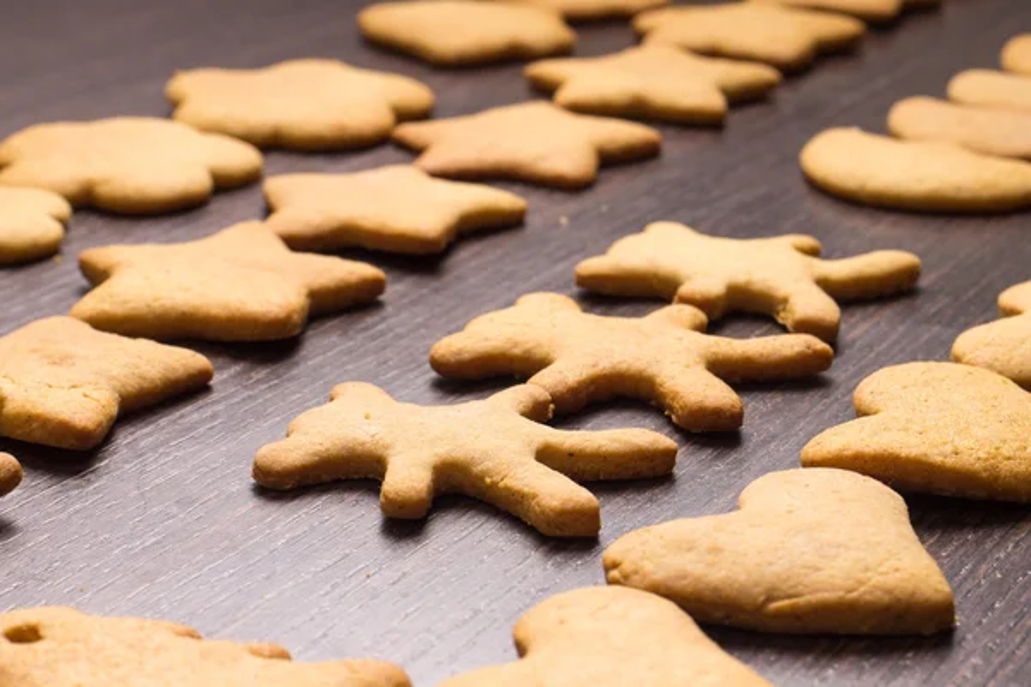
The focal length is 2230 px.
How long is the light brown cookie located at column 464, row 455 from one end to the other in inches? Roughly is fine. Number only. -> 3
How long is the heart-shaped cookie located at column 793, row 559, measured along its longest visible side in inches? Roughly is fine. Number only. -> 2
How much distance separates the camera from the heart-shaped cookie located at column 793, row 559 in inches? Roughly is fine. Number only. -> 14
